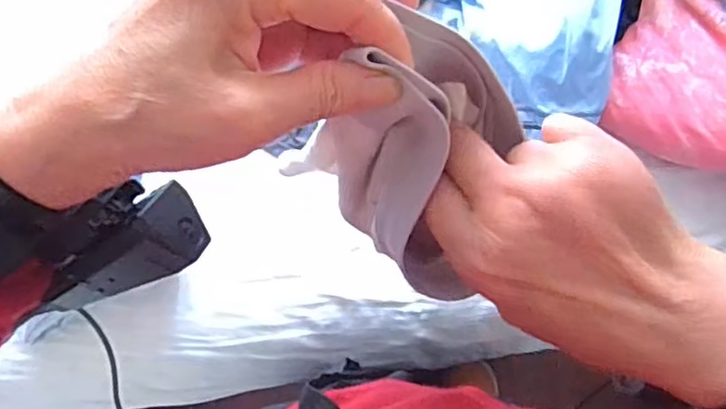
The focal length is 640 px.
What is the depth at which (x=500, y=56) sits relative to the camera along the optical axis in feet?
2.48

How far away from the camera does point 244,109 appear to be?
0.643 feet

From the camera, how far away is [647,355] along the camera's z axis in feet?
0.73

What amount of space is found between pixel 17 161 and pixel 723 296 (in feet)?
0.79

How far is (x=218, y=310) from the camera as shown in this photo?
0.81m

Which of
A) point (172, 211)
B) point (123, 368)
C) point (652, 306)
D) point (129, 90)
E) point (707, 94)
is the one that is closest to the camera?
point (129, 90)

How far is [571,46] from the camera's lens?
2.371 feet

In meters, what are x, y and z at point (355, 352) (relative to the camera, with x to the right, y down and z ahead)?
(-0.007, 0.192, 0.826)

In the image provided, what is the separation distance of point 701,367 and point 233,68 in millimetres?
191

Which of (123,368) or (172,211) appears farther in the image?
(123,368)

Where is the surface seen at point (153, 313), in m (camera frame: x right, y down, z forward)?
(-0.255, 0.134, 0.814)

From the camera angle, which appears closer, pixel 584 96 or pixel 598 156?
pixel 598 156

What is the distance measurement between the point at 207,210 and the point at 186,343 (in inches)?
6.57

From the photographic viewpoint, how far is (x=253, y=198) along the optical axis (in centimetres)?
82.0

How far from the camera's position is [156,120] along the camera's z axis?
198 mm

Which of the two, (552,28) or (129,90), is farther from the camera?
(552,28)

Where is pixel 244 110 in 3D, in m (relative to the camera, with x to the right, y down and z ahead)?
(-0.035, -0.028, 0.196)

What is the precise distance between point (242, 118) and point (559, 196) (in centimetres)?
11.2

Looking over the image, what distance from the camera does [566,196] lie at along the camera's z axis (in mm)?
222

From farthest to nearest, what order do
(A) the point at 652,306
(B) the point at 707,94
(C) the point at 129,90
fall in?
1. (B) the point at 707,94
2. (A) the point at 652,306
3. (C) the point at 129,90

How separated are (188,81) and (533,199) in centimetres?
12.1

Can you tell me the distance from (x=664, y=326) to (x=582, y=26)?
0.58 meters

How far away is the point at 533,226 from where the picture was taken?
0.22m
